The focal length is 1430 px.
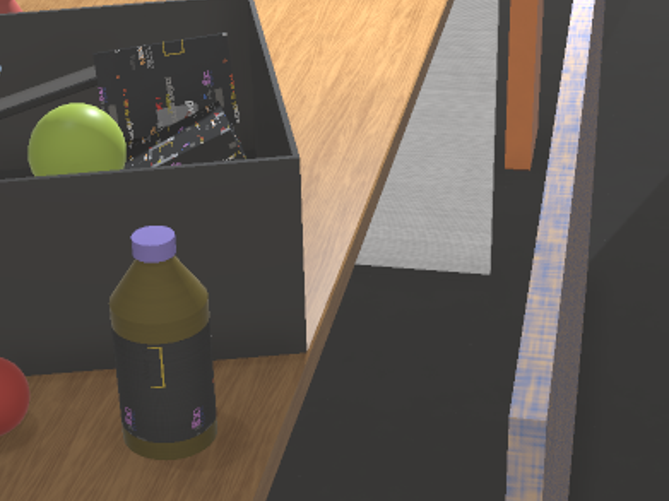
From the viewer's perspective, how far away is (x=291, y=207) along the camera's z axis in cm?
107.5

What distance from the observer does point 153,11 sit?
1.394m

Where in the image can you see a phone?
(38, 96)

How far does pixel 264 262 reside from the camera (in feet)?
3.587

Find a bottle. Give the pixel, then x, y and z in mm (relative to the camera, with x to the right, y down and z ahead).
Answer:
(163, 353), at (-117, 70, 971)

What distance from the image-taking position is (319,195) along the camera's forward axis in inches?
54.60

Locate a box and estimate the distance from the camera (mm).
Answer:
(165, 82), 1232 mm

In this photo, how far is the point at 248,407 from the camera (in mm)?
1070
